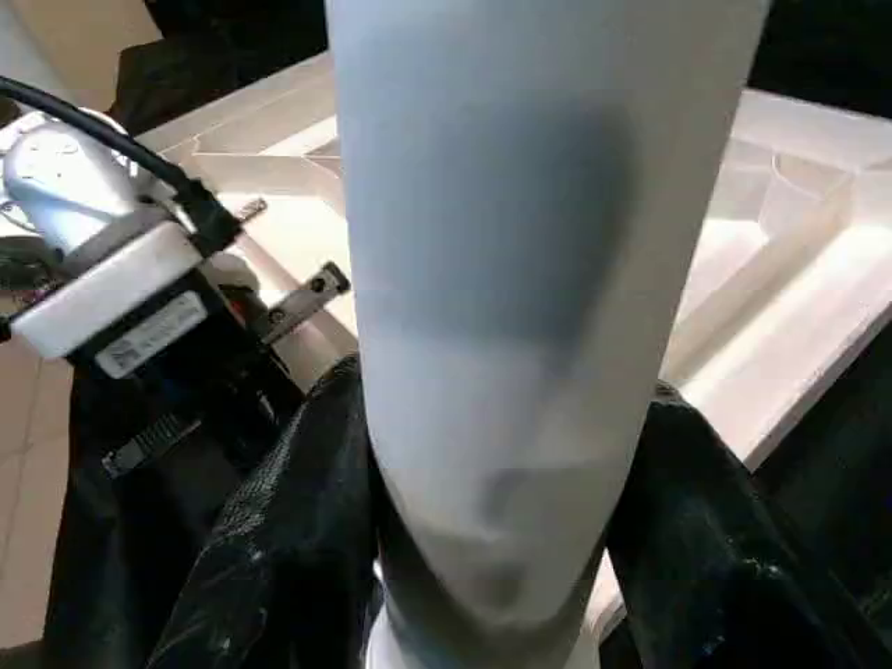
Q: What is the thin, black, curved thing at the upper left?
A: A cable
Q: What's the overall length of the small white label seen at (145, 336)? Roughly is fine.
A: 35 millimetres.
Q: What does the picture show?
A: A smooth, pale tapered object is held between dark gripper fingers, with another robotic arm on the left and a cream ribbed structure behind.
Q: How wide must the gripper open to fit around the small white label seen at (145, 336)? Roughly is fine.
A: 10 millimetres.
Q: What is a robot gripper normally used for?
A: It is used to grasp and move objects.
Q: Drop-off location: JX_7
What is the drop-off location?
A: JX_7
